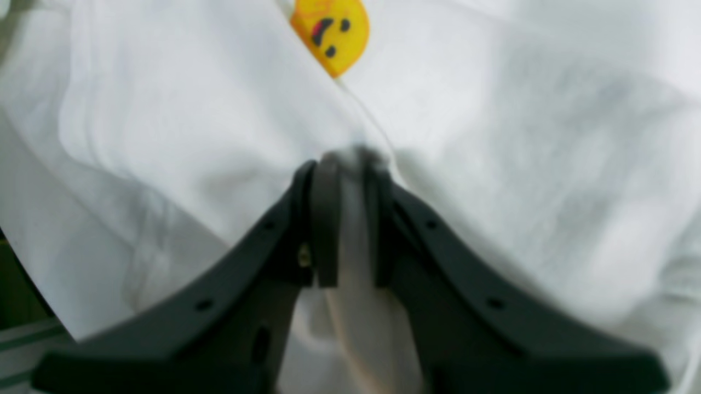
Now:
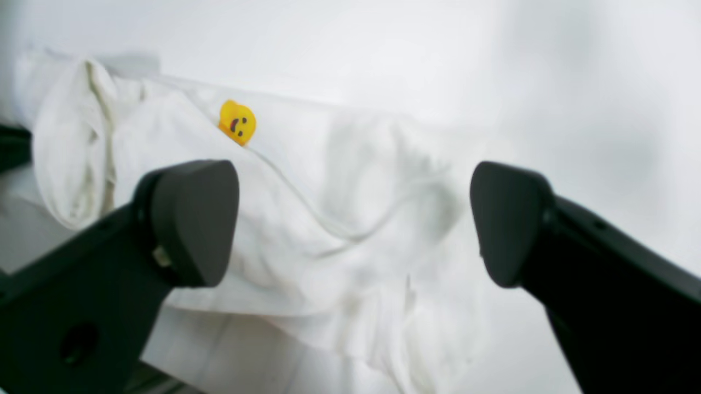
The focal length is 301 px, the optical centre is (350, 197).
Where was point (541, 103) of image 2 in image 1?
out of view
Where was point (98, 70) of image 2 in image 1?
out of view
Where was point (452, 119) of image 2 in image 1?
out of view
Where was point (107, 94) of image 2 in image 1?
out of view
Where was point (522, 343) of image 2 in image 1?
out of view
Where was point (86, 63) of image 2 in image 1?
out of view
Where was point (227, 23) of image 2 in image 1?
out of view
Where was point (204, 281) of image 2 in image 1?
on the gripper
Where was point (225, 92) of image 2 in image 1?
out of view
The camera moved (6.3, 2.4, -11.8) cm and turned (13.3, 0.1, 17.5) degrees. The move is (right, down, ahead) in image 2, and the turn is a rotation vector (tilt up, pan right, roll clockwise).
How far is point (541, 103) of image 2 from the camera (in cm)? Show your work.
Match in image 1: out of view, so can't triangulate
Estimated depth ≈ 17.6 cm
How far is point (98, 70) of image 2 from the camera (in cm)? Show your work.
Match in image 1: out of view, so can't triangulate
Estimated depth ≈ 28.2 cm
